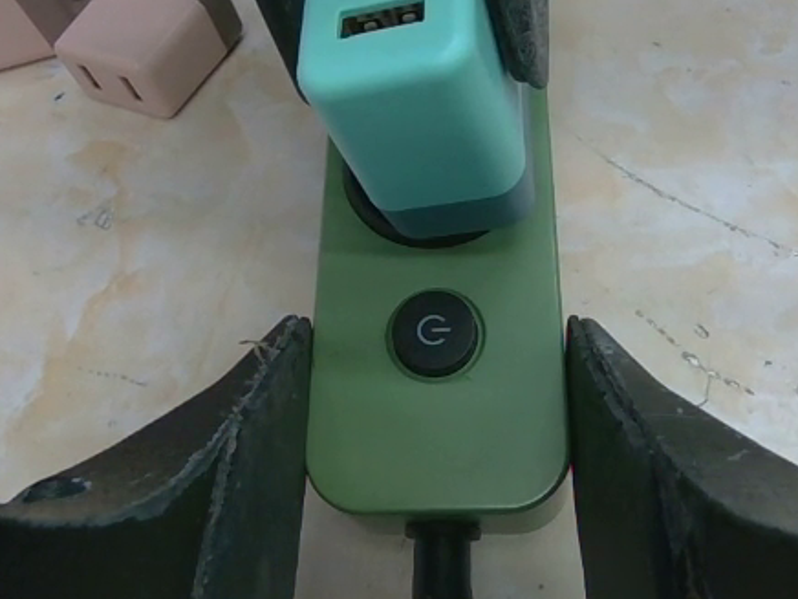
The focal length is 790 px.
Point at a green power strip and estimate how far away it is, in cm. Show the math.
Location: (431, 447)
Edge pixels: (316, 312), (559, 302)
Apparent size = √((559 - 316)² + (312 - 302)²) = 243 px
Actual size ≈ 4.4 cm
Depth = focal length · actual size / apparent size = 790 · 4.4 / 243 = 14.3 cm
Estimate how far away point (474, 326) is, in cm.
13.7
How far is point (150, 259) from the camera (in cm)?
22.5
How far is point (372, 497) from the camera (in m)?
0.129
